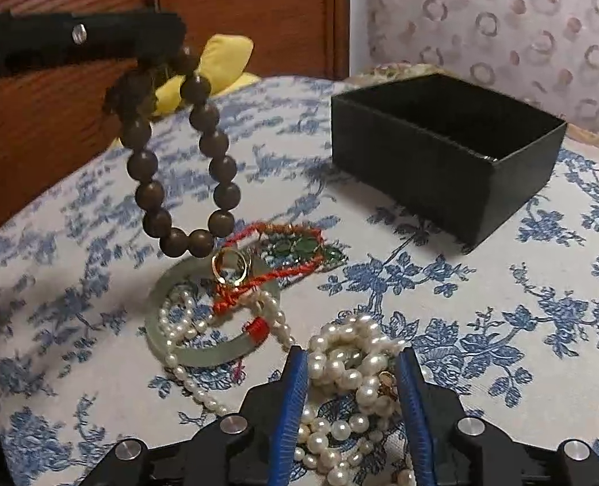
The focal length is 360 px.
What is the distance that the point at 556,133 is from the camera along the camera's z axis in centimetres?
18.5

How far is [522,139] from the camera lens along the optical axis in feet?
0.76

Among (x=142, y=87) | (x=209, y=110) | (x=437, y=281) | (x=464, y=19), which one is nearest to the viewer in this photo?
(x=142, y=87)

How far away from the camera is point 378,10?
6.192 feet

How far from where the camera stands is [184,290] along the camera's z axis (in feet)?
0.61

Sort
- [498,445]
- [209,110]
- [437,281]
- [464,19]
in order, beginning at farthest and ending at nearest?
[464,19] → [437,281] → [209,110] → [498,445]

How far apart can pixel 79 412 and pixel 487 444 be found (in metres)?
0.17

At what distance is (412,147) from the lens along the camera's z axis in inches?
7.47

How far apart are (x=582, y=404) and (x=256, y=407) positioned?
13.9 centimetres

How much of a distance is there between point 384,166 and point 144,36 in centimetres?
16.3

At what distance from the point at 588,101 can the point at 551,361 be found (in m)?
2.08

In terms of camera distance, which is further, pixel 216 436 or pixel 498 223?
pixel 498 223

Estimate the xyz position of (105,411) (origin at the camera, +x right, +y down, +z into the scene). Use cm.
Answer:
(-9.5, 7.5, 13.5)

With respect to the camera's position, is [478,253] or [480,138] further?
[480,138]

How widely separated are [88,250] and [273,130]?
200 millimetres

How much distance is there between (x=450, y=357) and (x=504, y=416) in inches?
1.44

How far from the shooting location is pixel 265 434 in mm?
78

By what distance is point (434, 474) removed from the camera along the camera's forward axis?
0.06 m

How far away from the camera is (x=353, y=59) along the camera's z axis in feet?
7.00

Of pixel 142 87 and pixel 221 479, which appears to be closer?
pixel 221 479

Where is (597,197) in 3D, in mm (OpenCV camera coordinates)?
(244, -44, 217)

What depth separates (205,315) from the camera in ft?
0.56

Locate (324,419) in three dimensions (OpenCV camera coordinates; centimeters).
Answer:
(0.8, 6.6, 12.0)
